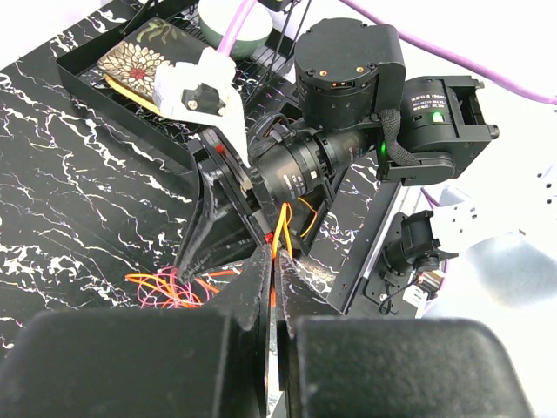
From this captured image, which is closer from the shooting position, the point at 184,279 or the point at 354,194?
the point at 184,279

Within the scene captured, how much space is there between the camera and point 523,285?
0.710 meters

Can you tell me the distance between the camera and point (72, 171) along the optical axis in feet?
1.823

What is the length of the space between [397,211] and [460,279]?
0.184 m

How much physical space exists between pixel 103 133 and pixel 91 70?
0.118 m

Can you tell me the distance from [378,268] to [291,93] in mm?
417

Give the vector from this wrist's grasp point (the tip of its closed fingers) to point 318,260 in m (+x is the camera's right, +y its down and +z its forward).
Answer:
(0.070, 0.067, 0.455)

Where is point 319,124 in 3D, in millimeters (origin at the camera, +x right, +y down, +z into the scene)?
(30, -65, 252)

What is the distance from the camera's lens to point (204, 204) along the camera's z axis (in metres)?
0.268

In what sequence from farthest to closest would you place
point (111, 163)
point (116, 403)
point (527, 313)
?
point (527, 313), point (111, 163), point (116, 403)

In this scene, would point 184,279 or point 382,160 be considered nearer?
point 382,160

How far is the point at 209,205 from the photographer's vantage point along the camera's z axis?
0.843 ft

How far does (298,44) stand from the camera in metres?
0.218

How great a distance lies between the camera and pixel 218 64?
199 mm

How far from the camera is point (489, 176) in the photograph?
760 mm

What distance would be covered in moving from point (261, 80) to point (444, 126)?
55.0 centimetres

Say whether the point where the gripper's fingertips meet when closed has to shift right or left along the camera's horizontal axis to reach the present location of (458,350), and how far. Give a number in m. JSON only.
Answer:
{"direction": "right", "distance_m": 0.019}

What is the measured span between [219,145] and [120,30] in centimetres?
54.4

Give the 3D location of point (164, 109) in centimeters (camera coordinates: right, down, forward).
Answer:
(-7.1, -6.3, 20.8)

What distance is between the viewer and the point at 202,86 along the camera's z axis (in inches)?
7.98

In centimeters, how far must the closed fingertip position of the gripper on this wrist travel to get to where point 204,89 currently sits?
11.7

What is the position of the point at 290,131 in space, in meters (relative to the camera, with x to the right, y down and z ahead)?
(0.008, -0.066, 0.275)

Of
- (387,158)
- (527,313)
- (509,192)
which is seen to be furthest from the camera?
(527,313)

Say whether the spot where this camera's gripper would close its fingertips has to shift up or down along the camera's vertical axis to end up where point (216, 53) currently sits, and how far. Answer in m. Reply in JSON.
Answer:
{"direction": "up", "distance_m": 0.113}

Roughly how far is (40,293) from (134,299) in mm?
126

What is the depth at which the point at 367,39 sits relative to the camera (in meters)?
0.213

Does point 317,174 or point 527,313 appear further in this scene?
point 527,313
